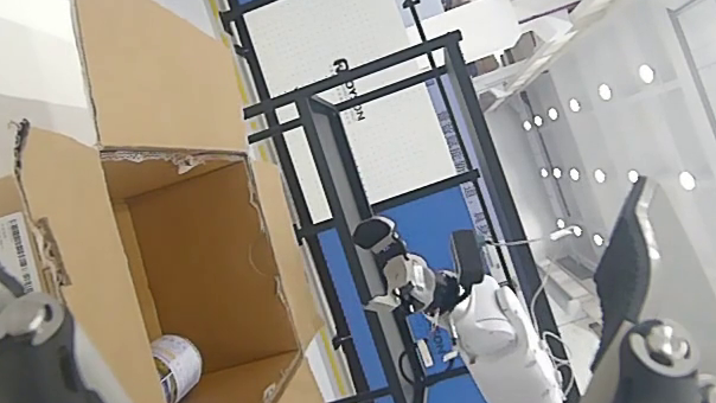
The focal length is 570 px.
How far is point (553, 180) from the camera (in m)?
6.154
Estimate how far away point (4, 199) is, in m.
0.330
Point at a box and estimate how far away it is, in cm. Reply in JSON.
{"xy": [185, 236], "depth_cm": 64.1}
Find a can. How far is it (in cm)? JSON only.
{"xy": [180, 366], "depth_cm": 53.9}
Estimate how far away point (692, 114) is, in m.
5.167
